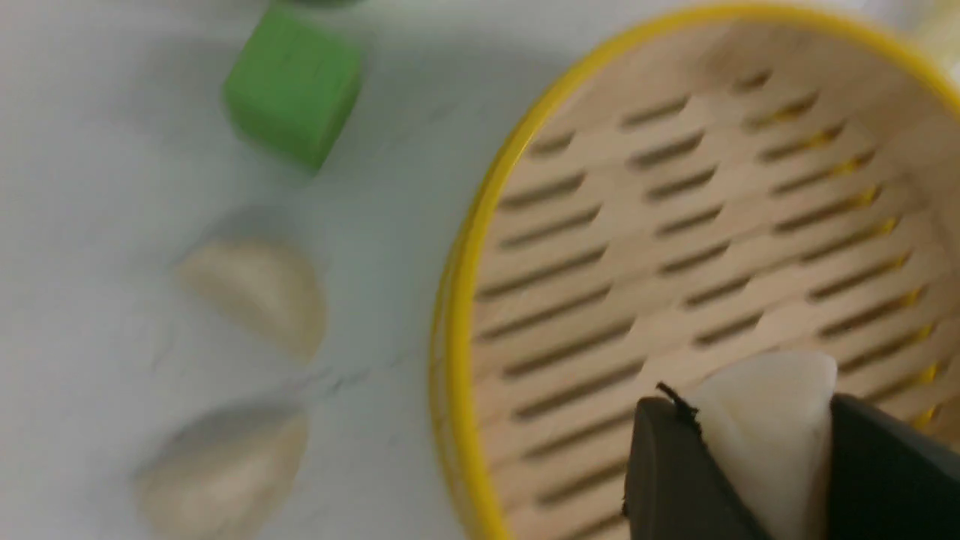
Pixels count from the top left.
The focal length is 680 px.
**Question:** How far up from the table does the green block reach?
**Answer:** approx. 1.4 inches

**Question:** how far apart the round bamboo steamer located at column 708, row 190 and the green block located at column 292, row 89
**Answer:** approx. 6.4 inches

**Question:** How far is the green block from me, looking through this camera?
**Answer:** approx. 9.5 inches

